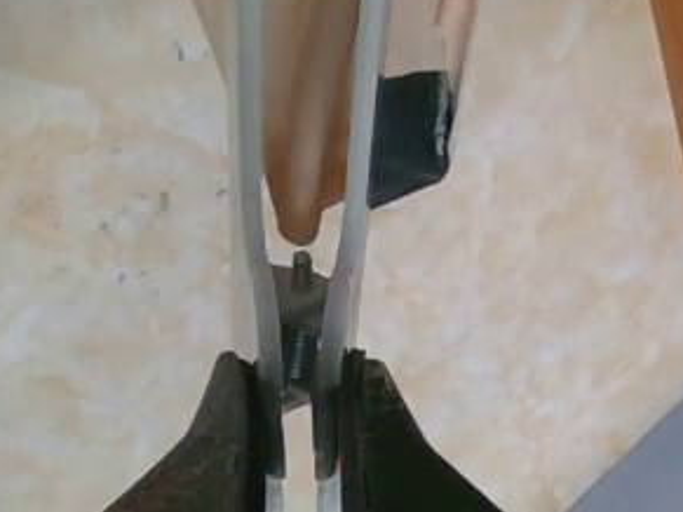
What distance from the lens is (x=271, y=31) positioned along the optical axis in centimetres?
11.9

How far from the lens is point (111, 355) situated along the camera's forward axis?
0.350 m

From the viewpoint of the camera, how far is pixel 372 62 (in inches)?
4.55

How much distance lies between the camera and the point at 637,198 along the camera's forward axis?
482 mm

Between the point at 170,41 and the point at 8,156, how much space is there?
0.058 meters

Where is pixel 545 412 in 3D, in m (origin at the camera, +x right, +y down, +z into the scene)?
(0.106, 0.080, 0.526)

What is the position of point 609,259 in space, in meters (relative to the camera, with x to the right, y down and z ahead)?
(0.130, 0.002, 0.493)

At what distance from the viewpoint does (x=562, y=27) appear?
15.59 inches

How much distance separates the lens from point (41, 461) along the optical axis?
13.96 inches

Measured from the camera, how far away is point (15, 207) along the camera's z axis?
0.302 metres

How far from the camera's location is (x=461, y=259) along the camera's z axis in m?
0.430

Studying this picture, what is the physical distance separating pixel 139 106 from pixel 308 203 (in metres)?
0.198

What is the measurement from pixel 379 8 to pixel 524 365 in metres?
0.398

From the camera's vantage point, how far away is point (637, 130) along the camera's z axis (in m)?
0.456

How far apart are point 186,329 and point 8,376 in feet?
0.209

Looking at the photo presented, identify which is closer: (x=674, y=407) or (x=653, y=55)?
(x=653, y=55)

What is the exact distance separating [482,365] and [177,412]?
0.522 ft

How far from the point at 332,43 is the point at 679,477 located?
23.58 inches

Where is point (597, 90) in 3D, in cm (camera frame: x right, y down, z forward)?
(10.8, -7.0, 42.7)
